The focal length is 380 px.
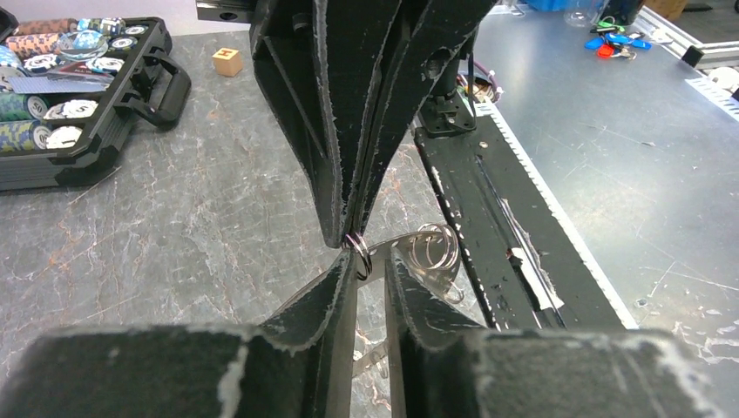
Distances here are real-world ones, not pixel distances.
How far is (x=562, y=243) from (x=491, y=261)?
83mm

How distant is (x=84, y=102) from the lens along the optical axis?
452 mm

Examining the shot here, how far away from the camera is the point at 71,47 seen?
0.51 m

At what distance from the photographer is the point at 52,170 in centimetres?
40.0

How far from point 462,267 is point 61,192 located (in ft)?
1.50

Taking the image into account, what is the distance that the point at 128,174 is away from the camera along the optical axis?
1.477 ft

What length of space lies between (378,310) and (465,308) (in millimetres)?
81

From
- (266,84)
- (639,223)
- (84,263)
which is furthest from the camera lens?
(639,223)

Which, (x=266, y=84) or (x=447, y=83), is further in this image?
(x=447, y=83)

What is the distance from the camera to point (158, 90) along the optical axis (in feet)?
1.79

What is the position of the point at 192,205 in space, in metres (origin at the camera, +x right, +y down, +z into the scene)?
(-0.206, -0.006, 0.421)

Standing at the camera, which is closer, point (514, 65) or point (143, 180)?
point (143, 180)

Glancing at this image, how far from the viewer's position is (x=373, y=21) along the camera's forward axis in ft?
0.28

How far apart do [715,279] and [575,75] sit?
0.37 m

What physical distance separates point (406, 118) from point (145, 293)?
1.131 feet

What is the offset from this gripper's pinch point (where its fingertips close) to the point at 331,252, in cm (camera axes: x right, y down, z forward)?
(-4.3, 2.5, 23.7)

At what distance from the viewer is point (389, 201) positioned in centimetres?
43.1

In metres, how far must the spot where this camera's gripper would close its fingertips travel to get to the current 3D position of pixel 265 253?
0.26

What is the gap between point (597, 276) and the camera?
1.215 ft

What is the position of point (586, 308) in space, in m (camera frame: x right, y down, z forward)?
(0.196, 0.091, 0.347)

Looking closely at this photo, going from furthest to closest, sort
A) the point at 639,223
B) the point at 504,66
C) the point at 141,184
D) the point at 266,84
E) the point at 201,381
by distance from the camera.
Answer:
1. the point at 504,66
2. the point at 141,184
3. the point at 639,223
4. the point at 266,84
5. the point at 201,381

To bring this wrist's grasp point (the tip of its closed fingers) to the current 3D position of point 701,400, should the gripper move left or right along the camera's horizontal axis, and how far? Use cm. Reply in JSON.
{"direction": "right", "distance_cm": 2.8}

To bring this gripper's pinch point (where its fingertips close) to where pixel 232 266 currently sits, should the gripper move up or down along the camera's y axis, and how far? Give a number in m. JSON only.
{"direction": "down", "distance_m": 0.038}

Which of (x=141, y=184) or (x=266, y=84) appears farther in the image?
(x=141, y=184)

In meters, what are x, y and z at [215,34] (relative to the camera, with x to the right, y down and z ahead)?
(-0.291, -0.320, 0.681)

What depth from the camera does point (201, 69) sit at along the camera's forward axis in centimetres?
60.5

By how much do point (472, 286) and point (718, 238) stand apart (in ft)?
0.92
